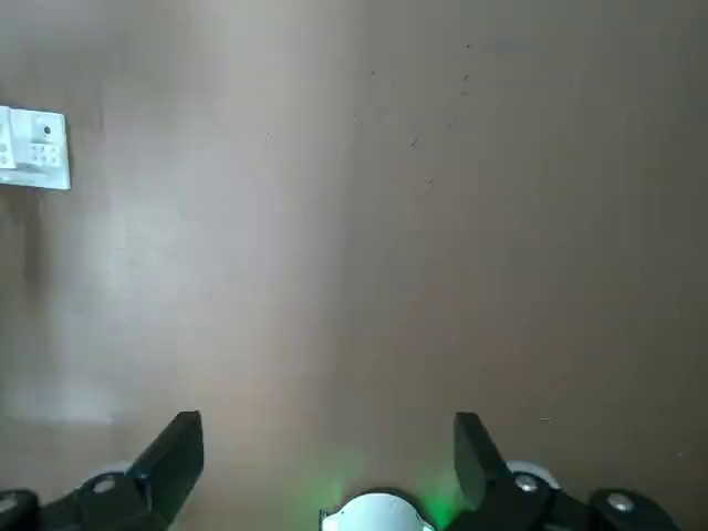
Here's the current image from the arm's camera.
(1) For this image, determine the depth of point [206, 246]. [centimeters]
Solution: 60
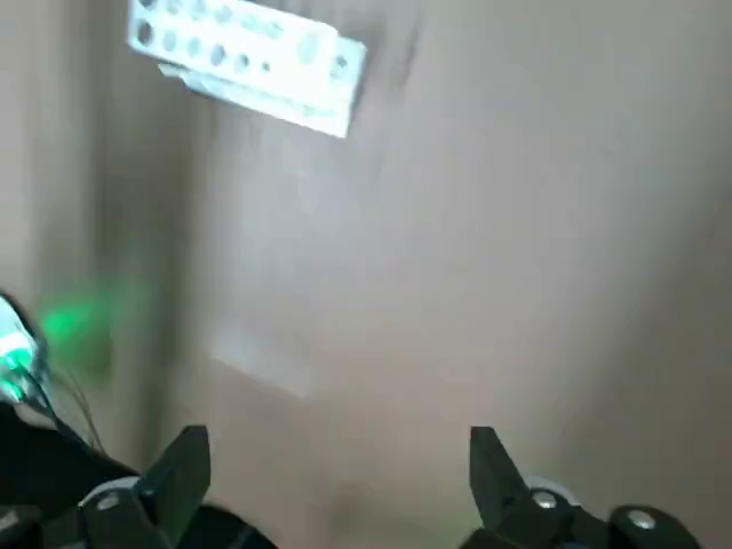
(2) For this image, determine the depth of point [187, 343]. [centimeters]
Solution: 69
